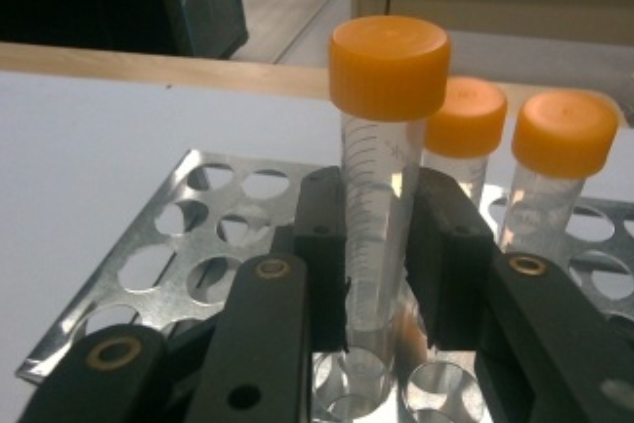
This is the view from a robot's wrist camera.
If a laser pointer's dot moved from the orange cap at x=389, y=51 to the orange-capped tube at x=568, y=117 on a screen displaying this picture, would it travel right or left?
right
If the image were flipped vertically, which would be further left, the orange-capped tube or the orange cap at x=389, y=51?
the orange cap
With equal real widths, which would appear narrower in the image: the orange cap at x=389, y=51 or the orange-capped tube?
the orange-capped tube
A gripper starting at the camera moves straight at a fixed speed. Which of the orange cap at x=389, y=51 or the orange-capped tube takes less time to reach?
the orange cap
